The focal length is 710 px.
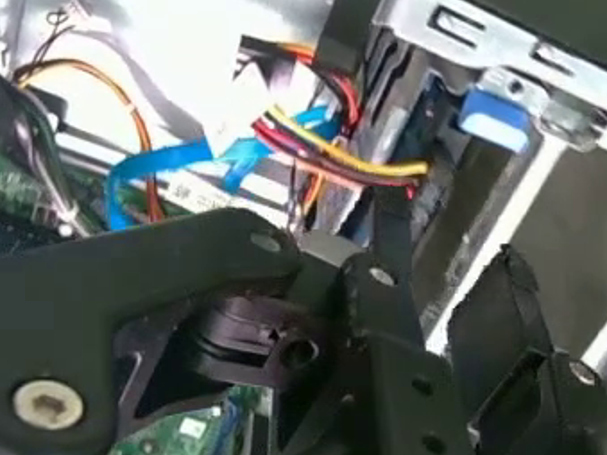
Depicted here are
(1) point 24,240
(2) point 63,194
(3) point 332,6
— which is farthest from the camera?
(1) point 24,240

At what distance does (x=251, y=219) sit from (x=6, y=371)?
52mm

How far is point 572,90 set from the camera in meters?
0.16

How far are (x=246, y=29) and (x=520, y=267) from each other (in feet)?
0.70

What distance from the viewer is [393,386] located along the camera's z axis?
3.33 inches

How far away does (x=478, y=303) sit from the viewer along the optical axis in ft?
0.48

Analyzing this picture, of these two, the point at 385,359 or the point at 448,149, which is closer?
the point at 385,359

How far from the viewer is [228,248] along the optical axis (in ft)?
0.35

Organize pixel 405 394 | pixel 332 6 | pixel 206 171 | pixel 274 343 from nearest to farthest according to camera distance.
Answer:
pixel 405 394 → pixel 274 343 → pixel 332 6 → pixel 206 171

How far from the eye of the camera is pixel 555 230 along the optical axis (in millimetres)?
284

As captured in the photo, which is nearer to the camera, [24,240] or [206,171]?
[206,171]

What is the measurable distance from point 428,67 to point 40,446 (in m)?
0.14

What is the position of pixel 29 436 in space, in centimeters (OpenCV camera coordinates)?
(-2.4, 1.8, 6.4)

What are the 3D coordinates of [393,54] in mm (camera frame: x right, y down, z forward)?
(29, -55, 230)

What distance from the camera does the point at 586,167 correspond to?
27.5cm

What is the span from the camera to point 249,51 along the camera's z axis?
0.19 meters

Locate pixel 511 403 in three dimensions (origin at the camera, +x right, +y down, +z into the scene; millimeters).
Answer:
(36, 31, 118)

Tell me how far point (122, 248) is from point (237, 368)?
2.5 cm

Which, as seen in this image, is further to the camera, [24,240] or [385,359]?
[24,240]

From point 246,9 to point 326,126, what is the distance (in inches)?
4.05

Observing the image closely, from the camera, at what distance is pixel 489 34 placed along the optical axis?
0.503ft

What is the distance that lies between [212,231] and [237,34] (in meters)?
0.23

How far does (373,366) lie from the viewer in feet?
0.29
